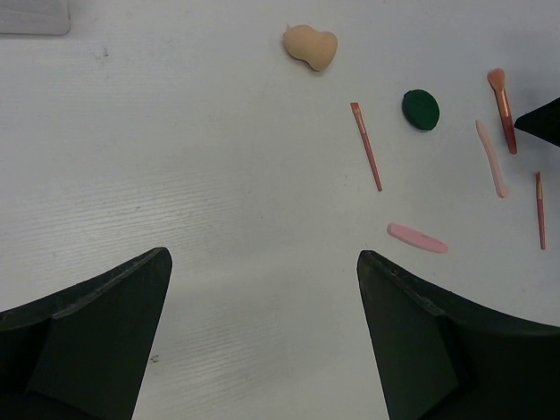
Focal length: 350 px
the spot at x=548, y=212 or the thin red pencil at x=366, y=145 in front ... the thin red pencil at x=366, y=145
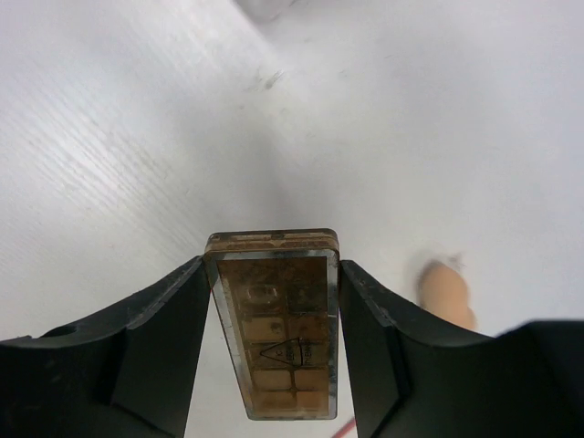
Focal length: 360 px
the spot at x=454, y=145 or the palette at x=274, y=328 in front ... the palette at x=274, y=328
